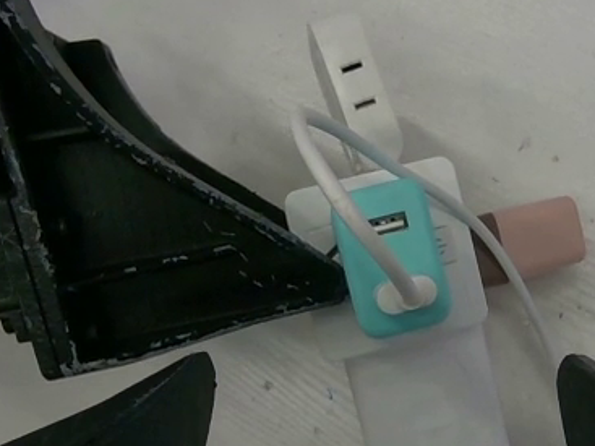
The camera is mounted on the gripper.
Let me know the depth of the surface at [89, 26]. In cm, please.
Looks like 38.6 cm.
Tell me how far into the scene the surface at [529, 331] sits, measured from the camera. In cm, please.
The surface at [529, 331] sits about 25.7 cm away.
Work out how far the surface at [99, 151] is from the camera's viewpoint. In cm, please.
The depth is 17.6 cm.
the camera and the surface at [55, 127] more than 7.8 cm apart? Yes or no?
Yes
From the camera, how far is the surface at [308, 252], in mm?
Depth: 190 mm.
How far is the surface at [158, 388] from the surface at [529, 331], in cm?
Roughly 18.3 cm.
